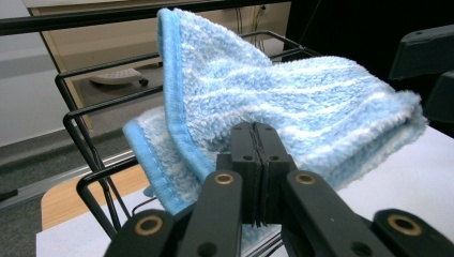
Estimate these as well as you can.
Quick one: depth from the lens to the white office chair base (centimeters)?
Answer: 166.9 cm
